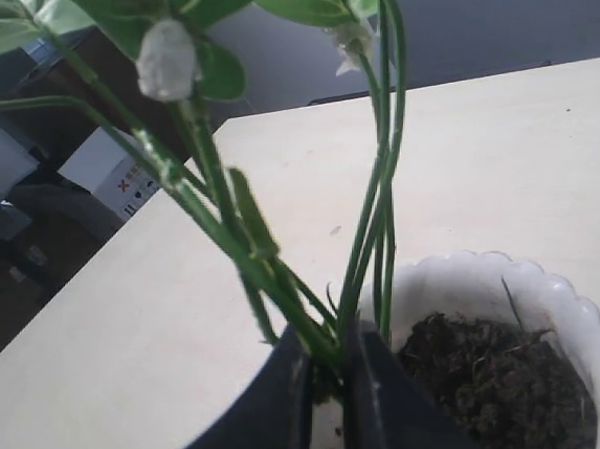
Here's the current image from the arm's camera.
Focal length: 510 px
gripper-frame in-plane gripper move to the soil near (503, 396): 2.3 in to the right, 1.7 in down
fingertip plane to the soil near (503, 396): 1.6 in
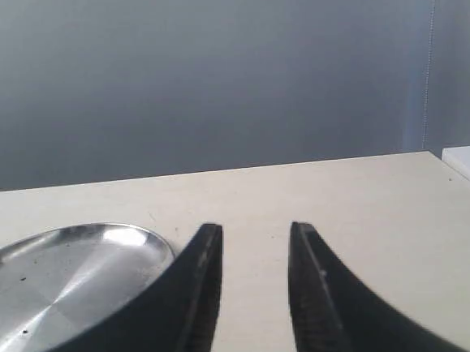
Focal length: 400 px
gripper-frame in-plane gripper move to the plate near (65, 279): 8.4 in to the left, 9.0 in down
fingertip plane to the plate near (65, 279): 10.8 in
